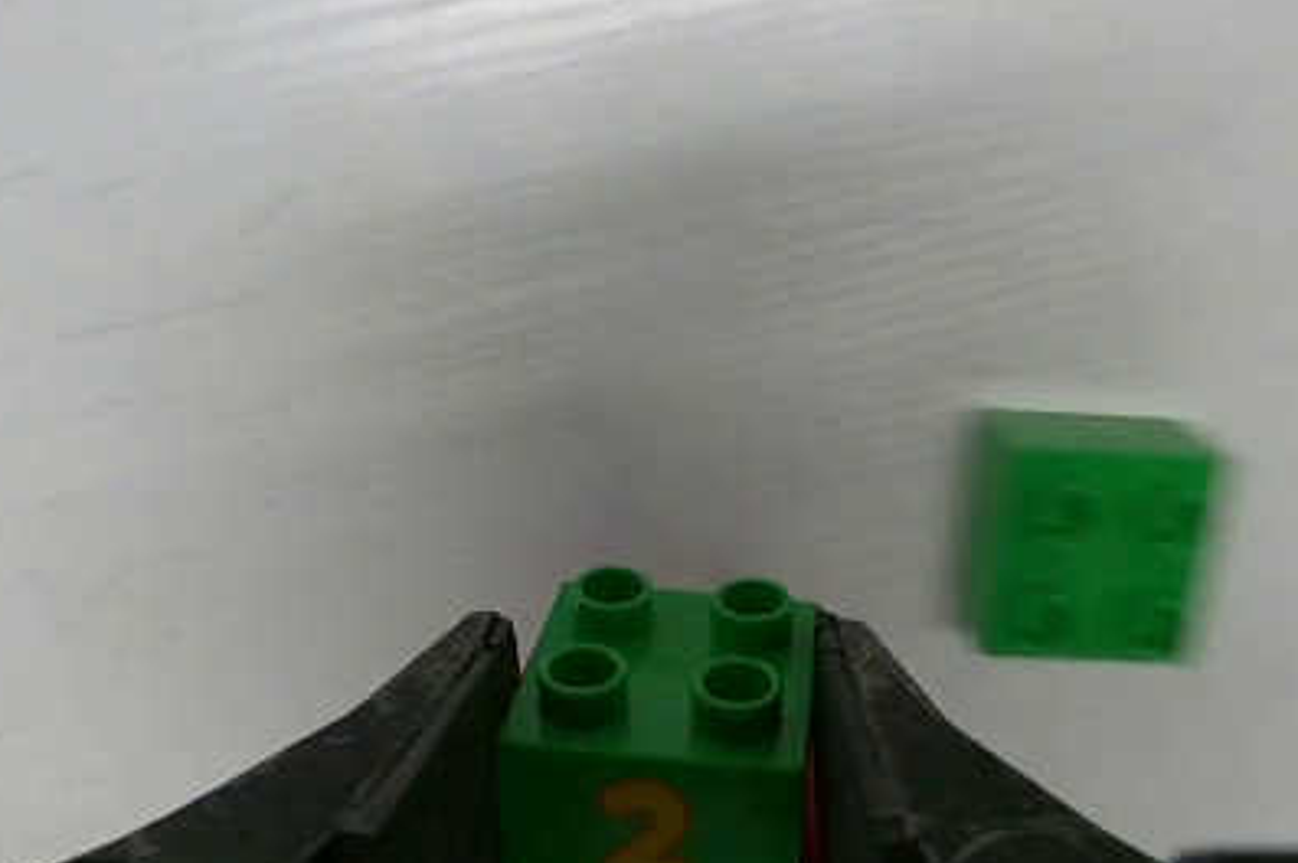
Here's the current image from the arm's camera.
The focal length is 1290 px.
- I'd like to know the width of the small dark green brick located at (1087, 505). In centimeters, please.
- 3.2 cm
